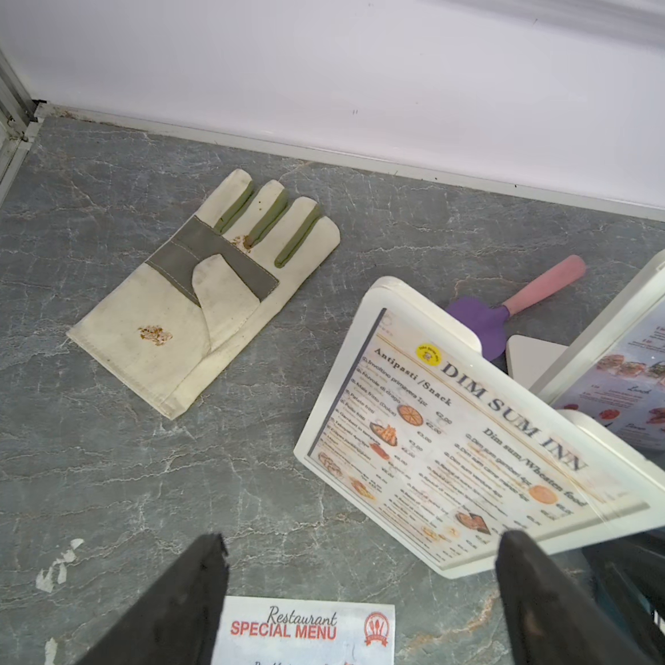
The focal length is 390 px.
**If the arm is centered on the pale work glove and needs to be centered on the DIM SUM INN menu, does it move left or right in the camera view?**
right

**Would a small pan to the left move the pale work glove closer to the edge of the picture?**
no

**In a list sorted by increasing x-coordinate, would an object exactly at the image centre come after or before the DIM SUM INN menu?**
before

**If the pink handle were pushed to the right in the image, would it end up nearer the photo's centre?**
no

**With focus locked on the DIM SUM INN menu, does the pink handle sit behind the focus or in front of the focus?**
behind the focus

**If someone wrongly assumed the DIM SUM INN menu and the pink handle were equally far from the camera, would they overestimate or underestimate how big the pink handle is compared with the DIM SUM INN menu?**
underestimate

